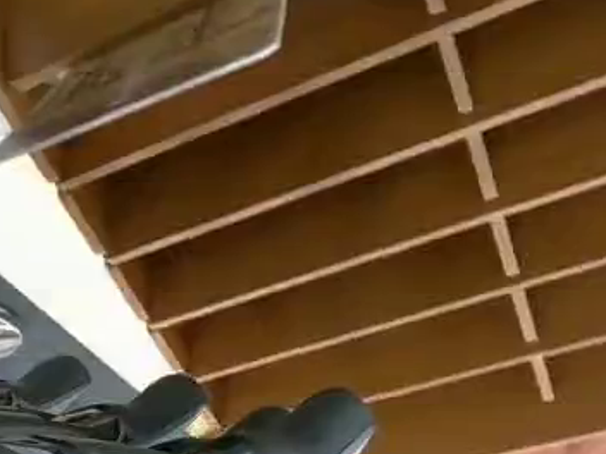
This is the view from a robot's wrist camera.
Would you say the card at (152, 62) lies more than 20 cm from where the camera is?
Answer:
Nope.
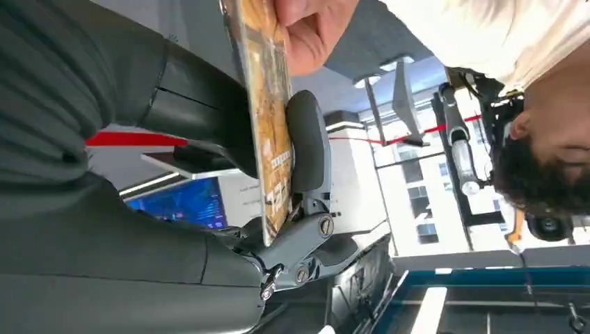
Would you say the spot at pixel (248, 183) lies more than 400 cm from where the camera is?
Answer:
Yep.
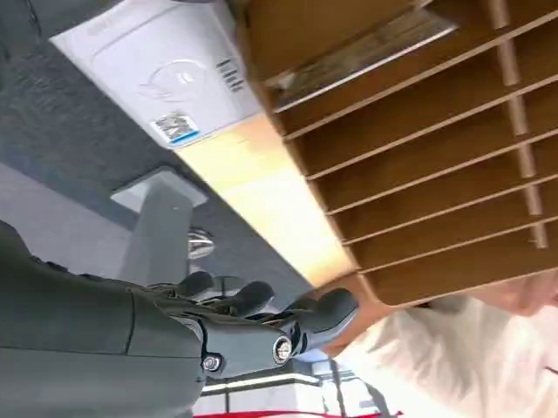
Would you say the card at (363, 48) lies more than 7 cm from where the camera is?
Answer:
Yep.
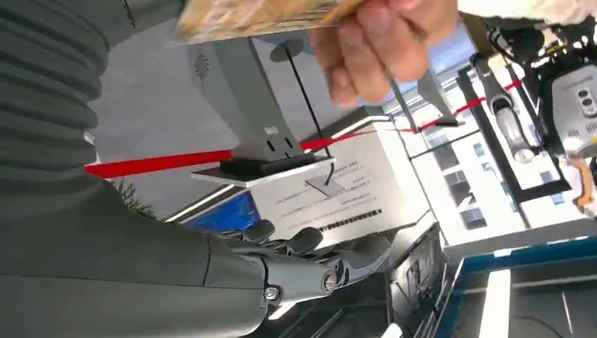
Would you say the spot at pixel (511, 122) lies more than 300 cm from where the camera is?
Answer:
Nope.
